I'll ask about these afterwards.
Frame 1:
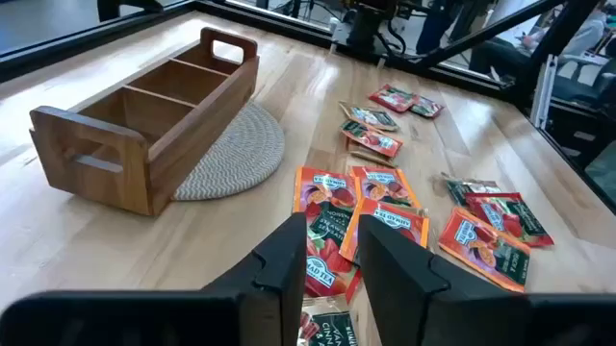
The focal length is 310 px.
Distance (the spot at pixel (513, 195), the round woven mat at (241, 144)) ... 11.9 inches
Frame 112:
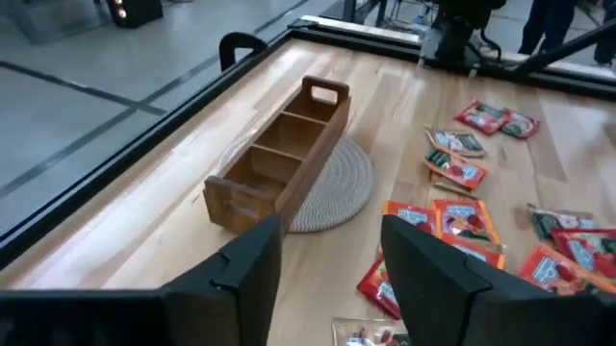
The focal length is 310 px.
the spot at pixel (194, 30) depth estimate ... 118.4 inches
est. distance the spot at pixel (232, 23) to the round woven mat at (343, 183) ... 130.7 inches
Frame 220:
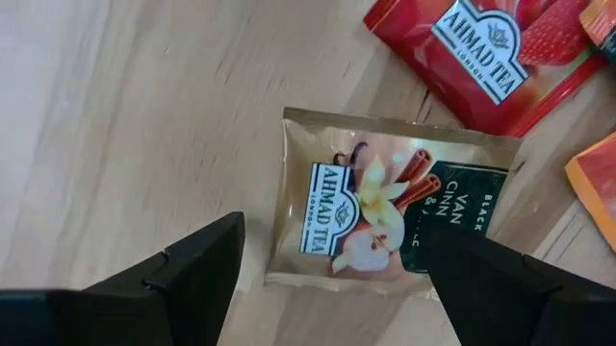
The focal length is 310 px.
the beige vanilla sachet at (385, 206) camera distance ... 4.1 inches
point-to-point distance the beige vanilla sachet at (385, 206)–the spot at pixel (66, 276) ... 4.7 inches
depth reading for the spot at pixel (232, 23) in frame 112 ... 125.3 inches
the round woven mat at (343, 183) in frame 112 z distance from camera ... 14.9 inches
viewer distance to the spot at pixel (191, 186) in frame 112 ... 14.4 inches
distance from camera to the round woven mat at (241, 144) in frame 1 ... 11.5 inches
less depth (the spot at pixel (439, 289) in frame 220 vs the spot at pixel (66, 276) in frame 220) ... The spot at pixel (439, 289) in frame 220
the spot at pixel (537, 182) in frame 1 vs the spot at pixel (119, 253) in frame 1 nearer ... The spot at pixel (119, 253) in frame 1
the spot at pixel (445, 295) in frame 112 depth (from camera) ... 2.7 inches
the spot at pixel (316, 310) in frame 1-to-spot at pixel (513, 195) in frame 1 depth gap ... 6.0 inches
